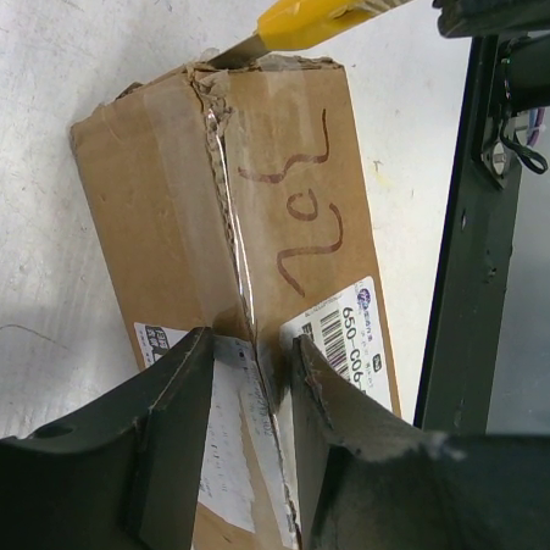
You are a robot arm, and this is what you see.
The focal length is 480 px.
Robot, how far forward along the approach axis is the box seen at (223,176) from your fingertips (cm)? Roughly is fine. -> 2 cm
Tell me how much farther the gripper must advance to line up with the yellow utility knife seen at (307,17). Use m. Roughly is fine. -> 0.03 m
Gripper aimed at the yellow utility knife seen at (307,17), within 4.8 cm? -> No
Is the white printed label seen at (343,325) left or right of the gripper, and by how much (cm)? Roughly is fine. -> 3 cm to the right
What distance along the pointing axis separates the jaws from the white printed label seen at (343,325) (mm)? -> 12 mm
